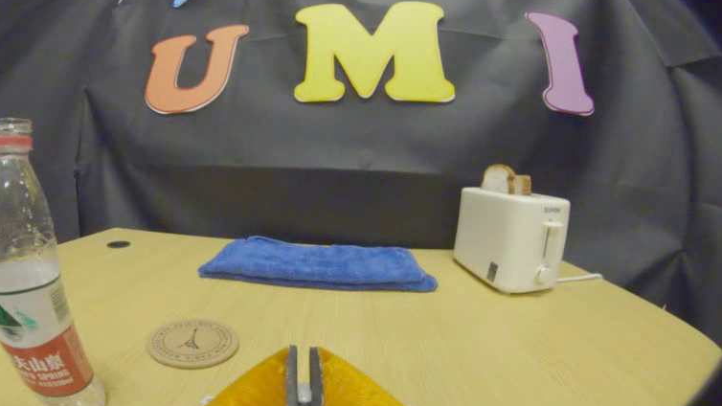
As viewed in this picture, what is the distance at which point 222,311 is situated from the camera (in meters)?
0.33

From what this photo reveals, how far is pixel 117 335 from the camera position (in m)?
0.22

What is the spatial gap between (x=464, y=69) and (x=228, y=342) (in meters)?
0.73

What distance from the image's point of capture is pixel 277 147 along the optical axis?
2.197 feet

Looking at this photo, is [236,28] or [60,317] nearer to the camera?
[60,317]

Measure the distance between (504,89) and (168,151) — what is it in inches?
33.34

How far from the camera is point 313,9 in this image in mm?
655

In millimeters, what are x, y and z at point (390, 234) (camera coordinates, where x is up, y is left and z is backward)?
(-78, -67, -685)

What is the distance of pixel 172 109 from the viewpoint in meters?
0.69

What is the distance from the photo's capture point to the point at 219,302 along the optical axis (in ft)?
1.16

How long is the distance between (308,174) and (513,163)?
465 mm

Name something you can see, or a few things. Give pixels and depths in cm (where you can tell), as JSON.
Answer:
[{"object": "counter", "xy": [553, 373]}, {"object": "folded blue towel", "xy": [317, 265], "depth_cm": 48.0}, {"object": "round coaster", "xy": [193, 343], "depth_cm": 23.9}, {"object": "white toaster", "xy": [513, 239], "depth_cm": 42.7}]

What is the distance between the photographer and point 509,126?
2.042ft

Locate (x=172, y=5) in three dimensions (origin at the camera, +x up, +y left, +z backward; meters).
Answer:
(0.801, 0.595, -0.702)

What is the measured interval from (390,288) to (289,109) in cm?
49.4

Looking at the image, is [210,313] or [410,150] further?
[410,150]

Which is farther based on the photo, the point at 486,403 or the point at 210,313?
the point at 210,313

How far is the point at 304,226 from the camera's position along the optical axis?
686mm
